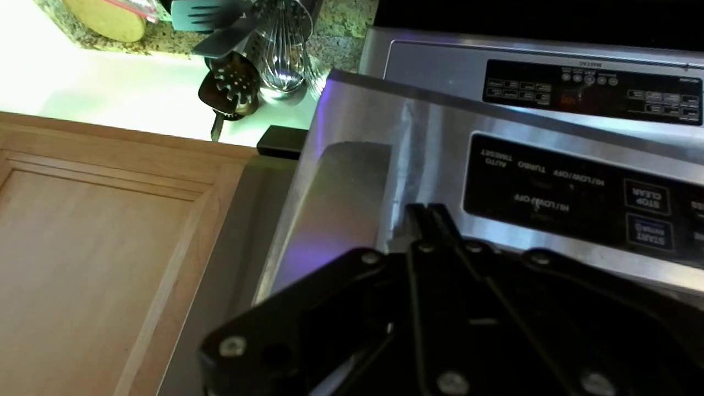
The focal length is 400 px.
1. In this picture, how far from the camera is point (261, 229)? Reply in plain English.
Point (261, 229) appears at a camera distance of 31.8cm.
2. If I'm looking through this camera, how far away is point (60, 76)? Reply in plain English.
The camera is separated from point (60, 76) by 101.1cm.
3. i need the depth for point (186, 69)
Reply in plain English.
Measured from the camera, point (186, 69) is 98.2cm away.
4. Distance from camera to point (88, 349): does it exceed 19cm? (yes/no)
yes
5. Point (188, 344) vs point (146, 71), which is nearer the lens? Reply in plain English.
When point (188, 344) and point (146, 71) are compared by distance to the camera, the closer is point (188, 344).
6. So how far away from us is point (97, 49) in this picture? Reply in plain English.
The camera is separated from point (97, 49) by 101.7cm.
7. I want to know how far point (60, 76) is from point (146, 71). Reply in plain English.
The vector from point (60, 76) to point (146, 71) has a length of 22.3cm.
